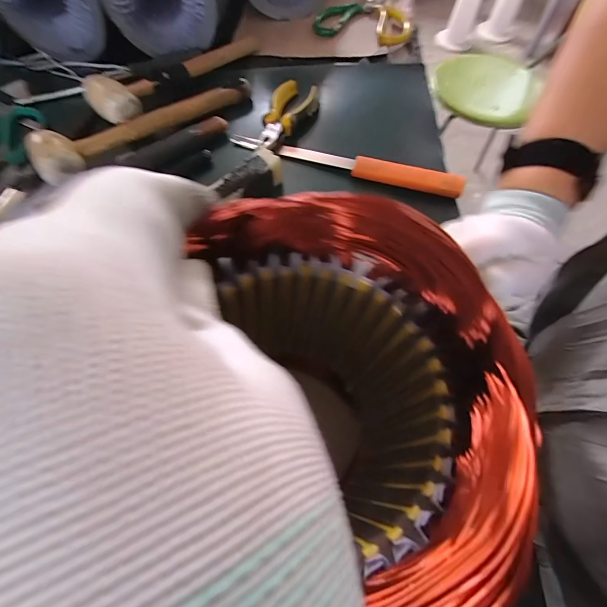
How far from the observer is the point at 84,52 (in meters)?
0.48

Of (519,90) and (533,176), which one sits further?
(519,90)

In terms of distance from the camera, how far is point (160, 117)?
1.224ft

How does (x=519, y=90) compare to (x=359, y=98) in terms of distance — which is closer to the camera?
(x=359, y=98)

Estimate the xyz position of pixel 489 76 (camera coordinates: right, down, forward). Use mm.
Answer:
(569, -695, 940)

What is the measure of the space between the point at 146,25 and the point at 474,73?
0.95m

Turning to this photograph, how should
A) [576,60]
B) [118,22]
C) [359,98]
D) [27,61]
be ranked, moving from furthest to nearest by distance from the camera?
1. [27,61]
2. [118,22]
3. [359,98]
4. [576,60]

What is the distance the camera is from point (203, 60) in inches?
17.12

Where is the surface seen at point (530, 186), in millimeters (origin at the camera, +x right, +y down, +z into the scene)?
(183, -94, 247)

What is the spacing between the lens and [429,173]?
32.8cm

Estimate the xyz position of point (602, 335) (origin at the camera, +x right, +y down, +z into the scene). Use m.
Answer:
(0.197, 0.021, 0.202)

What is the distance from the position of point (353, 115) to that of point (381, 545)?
43.9 centimetres

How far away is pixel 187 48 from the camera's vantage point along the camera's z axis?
1.488ft

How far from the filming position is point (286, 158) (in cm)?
35.9

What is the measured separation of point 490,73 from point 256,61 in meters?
0.88

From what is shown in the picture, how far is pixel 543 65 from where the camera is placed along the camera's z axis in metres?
1.00

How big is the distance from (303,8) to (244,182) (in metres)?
0.42

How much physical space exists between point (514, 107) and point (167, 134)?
1.07m

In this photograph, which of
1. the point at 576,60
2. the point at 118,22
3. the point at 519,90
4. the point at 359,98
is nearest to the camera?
the point at 576,60

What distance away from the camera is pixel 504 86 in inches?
37.02

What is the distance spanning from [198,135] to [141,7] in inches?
8.98

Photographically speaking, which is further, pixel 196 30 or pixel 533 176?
pixel 196 30

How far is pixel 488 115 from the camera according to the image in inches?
35.98
